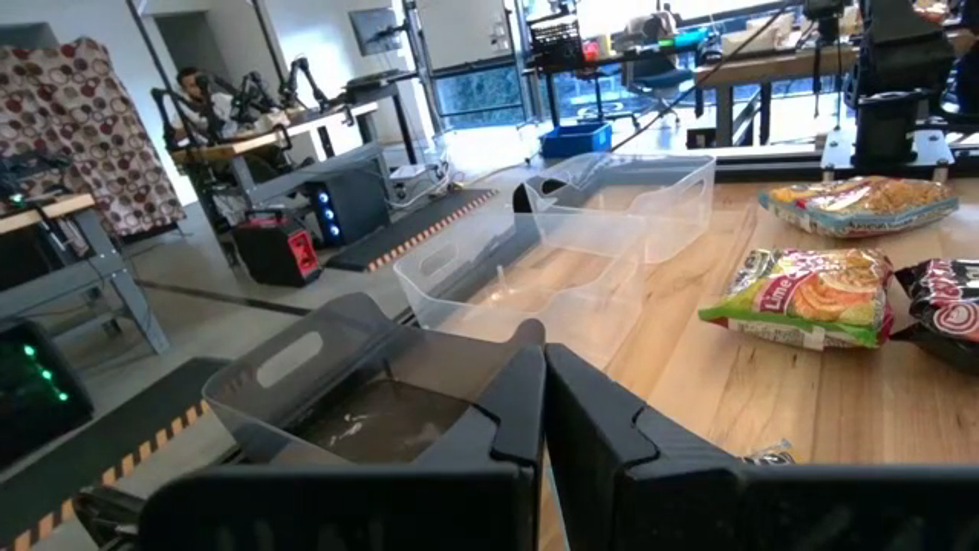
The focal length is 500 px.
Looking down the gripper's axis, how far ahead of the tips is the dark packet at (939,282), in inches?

around 7.7 in

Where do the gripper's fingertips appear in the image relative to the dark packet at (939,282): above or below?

below

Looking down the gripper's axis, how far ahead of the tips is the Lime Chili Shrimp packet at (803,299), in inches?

around 8.7 in

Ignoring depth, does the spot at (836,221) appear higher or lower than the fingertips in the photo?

higher

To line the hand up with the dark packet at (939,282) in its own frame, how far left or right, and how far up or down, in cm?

right 27.3 cm; down 5.2 cm

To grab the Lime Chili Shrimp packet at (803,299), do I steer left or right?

right

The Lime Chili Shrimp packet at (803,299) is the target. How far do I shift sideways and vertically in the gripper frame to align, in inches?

right 8.1 in; down 2.9 in

